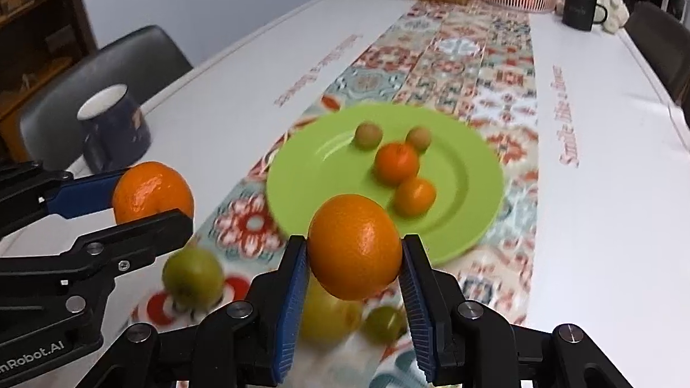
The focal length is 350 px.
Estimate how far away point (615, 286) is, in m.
0.210
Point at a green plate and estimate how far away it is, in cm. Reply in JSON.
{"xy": [319, 164], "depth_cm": 34.6}
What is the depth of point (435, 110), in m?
0.424
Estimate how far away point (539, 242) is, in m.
0.259
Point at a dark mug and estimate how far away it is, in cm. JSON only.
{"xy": [117, 131], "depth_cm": 34.8}
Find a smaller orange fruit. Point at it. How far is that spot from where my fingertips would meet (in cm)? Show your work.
Where the fingertips would meet: pixel (356, 247), depth ≈ 12.9 cm
Smaller orange fruit: pixel (397, 162), depth ≈ 30.2 cm
Forward = object depth - fingertip depth = 30.2 - 12.9 = 17.3 cm
Right of the fingertips ≈ 3.7 cm
Down from the fingertips ≈ -2.8 cm
Straight-line distance = √(forward² + right² + down²) = √(17.3² + 3.7² + (-2.8)²) = 17.9 cm
